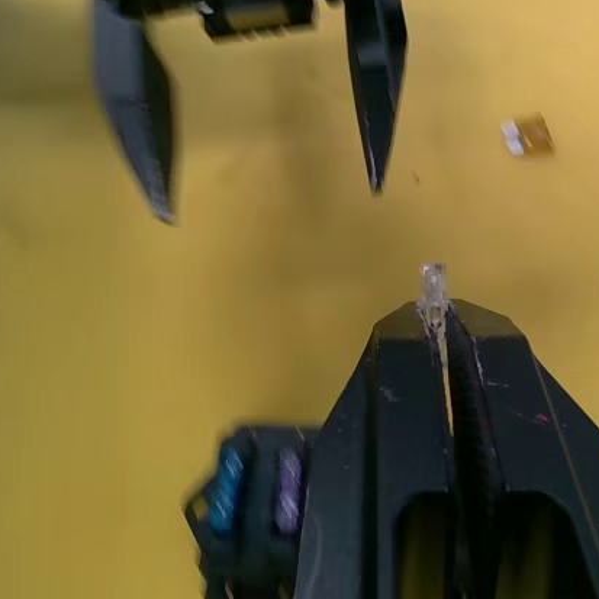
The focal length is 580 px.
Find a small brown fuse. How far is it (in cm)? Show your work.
Position in the image: (528, 138)
Edge pixels: (505, 143), (549, 132)
Size in pixels = √((549 - 505)² + (143 - 132)²) = 45 px
Real size ≈ 2.1 cm
Distance = focal length · real size / size in pixels = 580 · 2.1 / 45 = 27.1 cm
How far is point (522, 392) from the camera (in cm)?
7.0
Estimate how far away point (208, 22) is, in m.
0.180
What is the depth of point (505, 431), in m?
0.065
